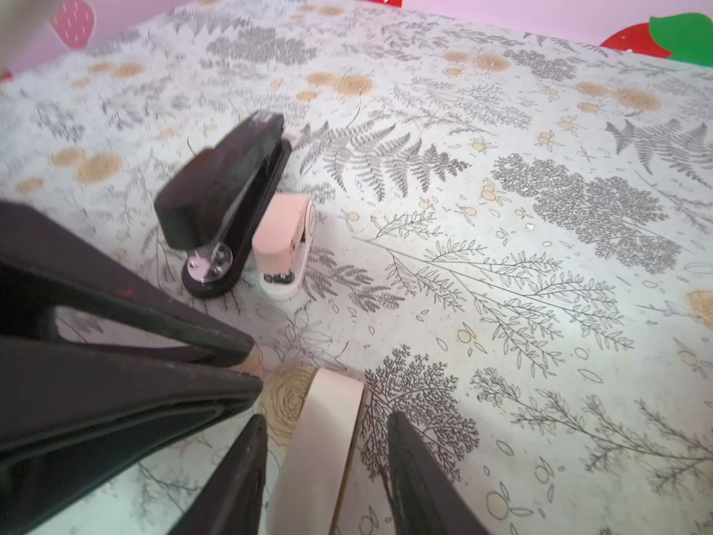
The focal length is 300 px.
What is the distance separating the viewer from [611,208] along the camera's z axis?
0.243m

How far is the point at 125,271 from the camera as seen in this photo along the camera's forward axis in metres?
0.081

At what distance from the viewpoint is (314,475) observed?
4.29 inches

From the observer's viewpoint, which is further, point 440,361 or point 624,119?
point 624,119

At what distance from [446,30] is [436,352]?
1.453 ft

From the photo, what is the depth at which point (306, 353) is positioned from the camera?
169 millimetres

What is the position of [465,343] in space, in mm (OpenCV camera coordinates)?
(60, 40, 178)

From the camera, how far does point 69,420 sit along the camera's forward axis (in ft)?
0.172

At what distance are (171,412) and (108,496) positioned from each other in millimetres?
101

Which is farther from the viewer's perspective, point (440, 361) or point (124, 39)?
point (124, 39)

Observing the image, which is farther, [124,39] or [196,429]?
[124,39]

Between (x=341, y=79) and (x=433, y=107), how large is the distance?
11.1cm

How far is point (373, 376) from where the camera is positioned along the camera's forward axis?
0.538 feet

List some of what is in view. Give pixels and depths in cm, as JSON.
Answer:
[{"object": "black stapler", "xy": [224, 194], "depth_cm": 16.4}, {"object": "pale pink stapler", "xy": [320, 462], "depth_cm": 11.1}]

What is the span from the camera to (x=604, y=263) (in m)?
0.215

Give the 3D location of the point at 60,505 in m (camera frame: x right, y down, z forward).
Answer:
(-0.077, 0.058, 0.072)

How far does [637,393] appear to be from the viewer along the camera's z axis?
0.170 meters

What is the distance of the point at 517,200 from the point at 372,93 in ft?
0.610
